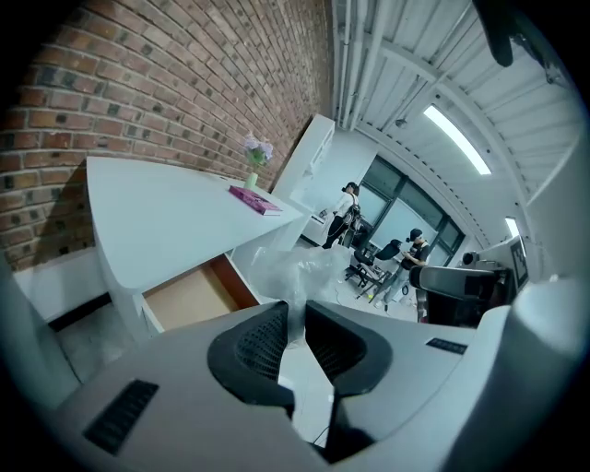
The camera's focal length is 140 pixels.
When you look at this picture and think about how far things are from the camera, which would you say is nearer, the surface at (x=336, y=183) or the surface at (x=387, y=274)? the surface at (x=387, y=274)
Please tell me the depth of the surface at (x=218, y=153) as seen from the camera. about 802 mm
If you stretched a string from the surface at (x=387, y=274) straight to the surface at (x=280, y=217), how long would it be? about 1972 mm
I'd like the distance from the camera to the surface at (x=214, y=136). about 687 mm
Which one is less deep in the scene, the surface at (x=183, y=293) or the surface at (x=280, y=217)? the surface at (x=183, y=293)
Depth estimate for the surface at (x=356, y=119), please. about 2132 mm
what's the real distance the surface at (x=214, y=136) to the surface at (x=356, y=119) about 2780 mm
